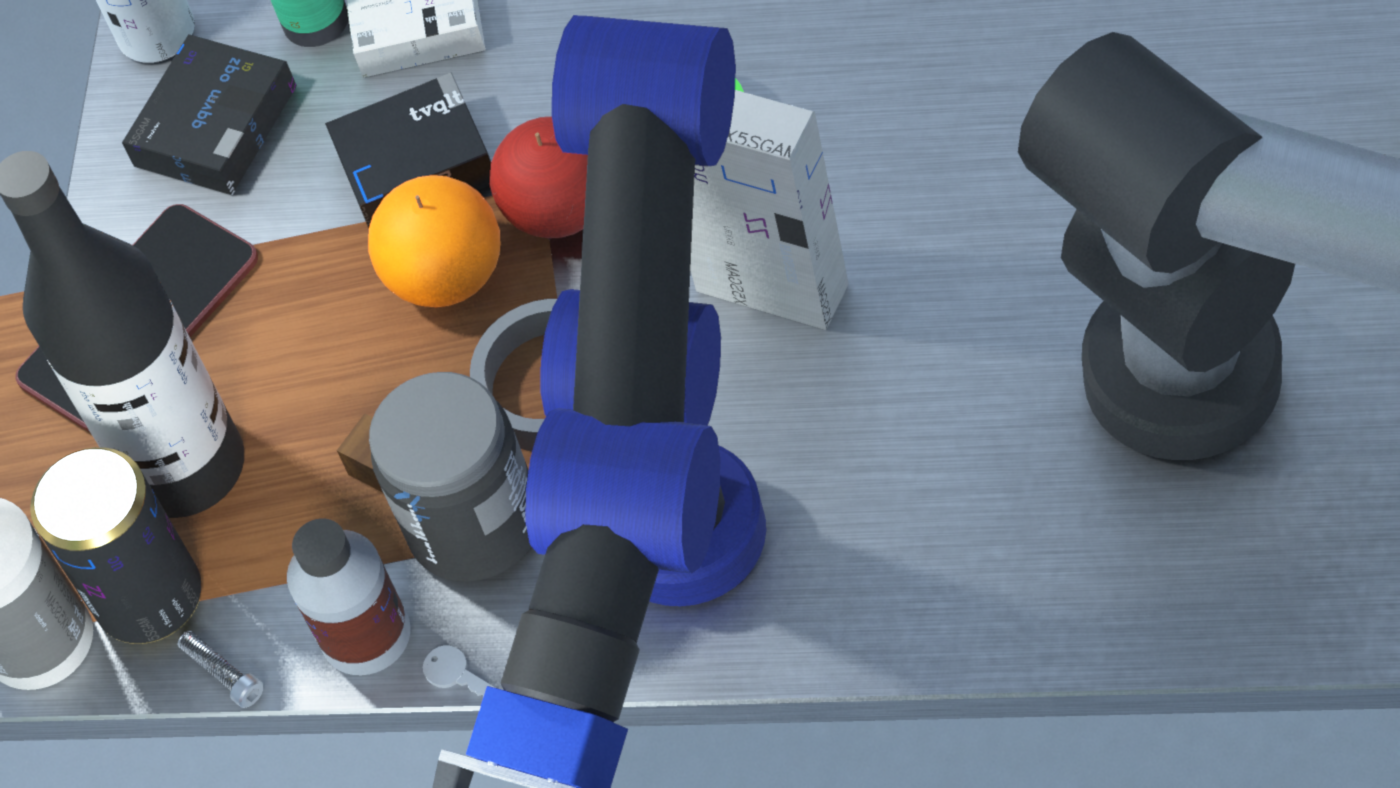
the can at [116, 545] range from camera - 1.78 m.
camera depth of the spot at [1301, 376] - 1.85 m.
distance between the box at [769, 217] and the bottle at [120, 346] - 0.37 m.
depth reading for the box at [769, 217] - 1.83 m.
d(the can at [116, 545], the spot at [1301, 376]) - 0.68 m.
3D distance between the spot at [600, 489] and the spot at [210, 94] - 0.62 m.
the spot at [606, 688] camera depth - 1.54 m.
